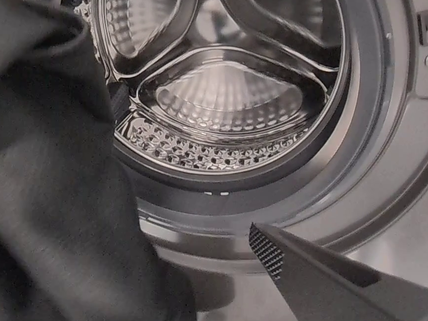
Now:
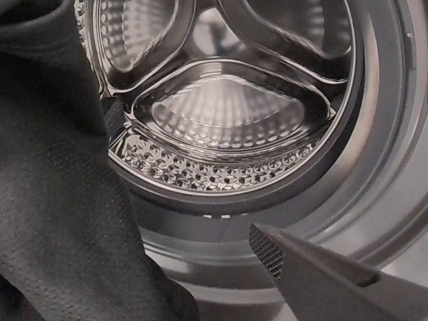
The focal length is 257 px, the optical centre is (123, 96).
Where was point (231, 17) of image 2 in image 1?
[232, 6]
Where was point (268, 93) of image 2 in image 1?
[268, 79]
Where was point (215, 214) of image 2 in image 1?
[214, 192]
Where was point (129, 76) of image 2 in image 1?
[134, 62]
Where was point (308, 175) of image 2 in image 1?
[299, 157]
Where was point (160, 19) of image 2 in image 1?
[164, 6]
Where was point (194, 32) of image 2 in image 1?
[197, 20]
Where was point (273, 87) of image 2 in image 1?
[272, 74]
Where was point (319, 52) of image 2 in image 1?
[317, 40]
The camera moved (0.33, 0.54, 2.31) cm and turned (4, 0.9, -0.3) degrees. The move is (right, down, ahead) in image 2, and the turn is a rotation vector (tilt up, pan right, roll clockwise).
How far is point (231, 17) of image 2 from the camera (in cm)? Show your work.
Match in image 1: (232, 6)
Lens distortion: too large to triangulate
Depth ~ 38.0 cm
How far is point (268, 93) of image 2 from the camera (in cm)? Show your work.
Match in image 1: (268, 79)
Lens distortion: too large to triangulate
Depth ~ 40.9 cm
